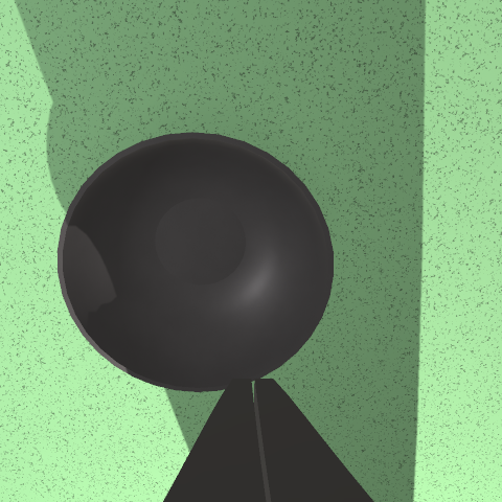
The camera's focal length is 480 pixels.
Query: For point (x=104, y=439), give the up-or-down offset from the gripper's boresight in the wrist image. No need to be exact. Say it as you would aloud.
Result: Seventeen centimetres down
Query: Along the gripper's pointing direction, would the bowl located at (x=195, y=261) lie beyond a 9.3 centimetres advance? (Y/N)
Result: Y
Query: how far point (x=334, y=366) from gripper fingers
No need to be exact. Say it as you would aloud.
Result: Twenty-two centimetres
